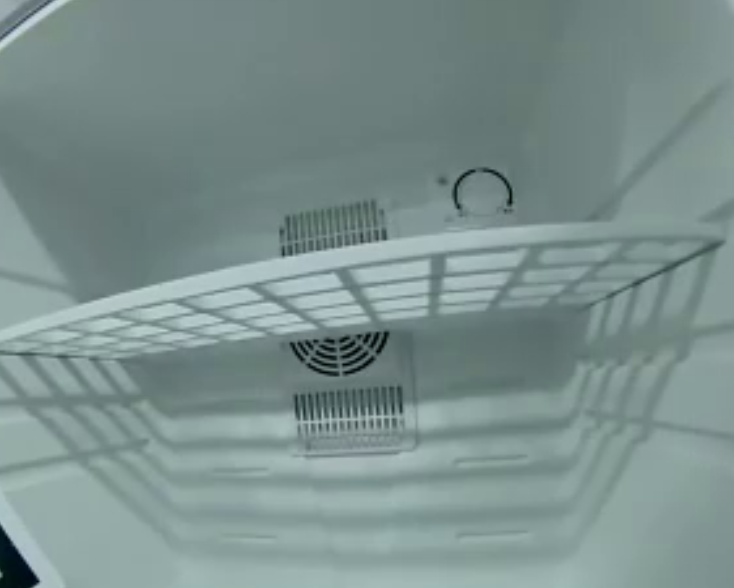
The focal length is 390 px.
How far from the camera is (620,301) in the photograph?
8.03 inches

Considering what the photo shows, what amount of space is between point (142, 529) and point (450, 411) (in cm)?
26.6

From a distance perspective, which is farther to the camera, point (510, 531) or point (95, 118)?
point (510, 531)

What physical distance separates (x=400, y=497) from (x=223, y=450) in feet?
0.508

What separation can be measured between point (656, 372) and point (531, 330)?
11.8cm

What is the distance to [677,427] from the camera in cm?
14.8

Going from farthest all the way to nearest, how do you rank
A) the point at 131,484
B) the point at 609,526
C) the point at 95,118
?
the point at 131,484 > the point at 95,118 > the point at 609,526

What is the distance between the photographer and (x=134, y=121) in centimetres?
23.5

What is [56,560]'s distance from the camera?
16.5 centimetres

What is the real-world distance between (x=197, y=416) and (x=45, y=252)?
177mm

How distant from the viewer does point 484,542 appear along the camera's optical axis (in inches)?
10.11

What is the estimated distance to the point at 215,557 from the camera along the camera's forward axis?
27.6 cm

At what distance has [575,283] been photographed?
7.36 inches

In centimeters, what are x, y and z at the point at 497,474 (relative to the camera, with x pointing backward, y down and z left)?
(-26.8, 13.0, -10.1)

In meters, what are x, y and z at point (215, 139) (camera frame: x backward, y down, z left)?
(-0.272, -0.112, 0.103)

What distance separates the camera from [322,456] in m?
0.289

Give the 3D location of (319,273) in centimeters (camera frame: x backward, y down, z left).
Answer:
(-14.4, -0.8, 1.7)

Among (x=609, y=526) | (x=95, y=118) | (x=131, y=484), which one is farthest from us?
(x=131, y=484)

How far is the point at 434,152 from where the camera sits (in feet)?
1.038

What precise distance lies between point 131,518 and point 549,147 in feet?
1.372

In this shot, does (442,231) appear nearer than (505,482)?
No

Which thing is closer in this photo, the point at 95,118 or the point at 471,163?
the point at 95,118

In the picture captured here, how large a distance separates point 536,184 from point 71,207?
0.348 m
